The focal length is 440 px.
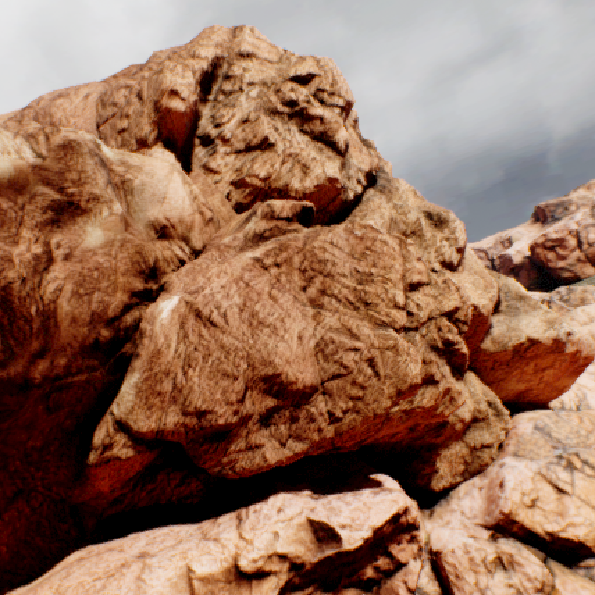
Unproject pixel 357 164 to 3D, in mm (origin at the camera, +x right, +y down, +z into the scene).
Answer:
(3030, -6763, 22821)

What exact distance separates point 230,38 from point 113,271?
54.2 ft

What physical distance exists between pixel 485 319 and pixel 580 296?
146 ft

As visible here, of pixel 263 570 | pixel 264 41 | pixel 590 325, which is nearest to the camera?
pixel 263 570

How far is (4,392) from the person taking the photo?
10534 mm

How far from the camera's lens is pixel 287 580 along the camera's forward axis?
1404cm

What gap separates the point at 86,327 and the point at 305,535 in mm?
9566

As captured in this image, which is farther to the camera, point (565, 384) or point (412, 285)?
point (565, 384)

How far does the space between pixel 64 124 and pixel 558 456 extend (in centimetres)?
2688

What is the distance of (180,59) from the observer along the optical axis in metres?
22.1

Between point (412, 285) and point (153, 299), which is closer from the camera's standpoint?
point (153, 299)

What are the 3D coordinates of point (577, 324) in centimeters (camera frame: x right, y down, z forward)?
(2466, 237, 4055)

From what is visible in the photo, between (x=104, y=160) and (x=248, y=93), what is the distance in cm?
999

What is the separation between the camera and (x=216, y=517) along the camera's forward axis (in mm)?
15554

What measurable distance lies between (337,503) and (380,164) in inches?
756

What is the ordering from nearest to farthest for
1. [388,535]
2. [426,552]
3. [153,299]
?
[153,299] → [388,535] → [426,552]

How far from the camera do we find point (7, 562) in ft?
43.3

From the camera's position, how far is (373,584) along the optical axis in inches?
668

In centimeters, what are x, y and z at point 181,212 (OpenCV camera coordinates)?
(-457, -336, 1722)

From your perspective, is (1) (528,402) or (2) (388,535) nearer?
(2) (388,535)

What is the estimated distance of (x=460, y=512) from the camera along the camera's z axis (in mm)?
19976

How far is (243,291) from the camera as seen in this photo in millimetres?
15062

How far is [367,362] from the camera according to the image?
49.4 feet
